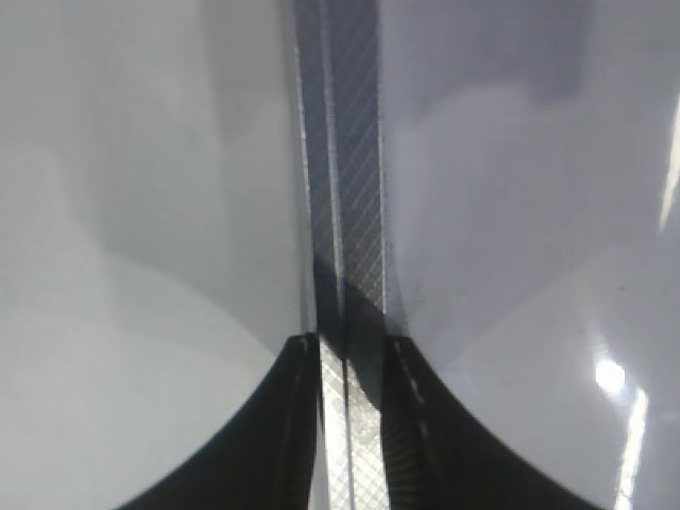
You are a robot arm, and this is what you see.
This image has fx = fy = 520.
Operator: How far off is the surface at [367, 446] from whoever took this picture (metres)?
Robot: 0.132
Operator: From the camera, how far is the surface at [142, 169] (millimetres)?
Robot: 108
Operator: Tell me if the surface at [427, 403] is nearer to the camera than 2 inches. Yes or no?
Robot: no
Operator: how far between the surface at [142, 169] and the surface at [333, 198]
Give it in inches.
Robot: 1.6
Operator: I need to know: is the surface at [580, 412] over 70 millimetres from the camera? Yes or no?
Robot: yes
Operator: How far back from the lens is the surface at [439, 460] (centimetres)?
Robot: 7.2
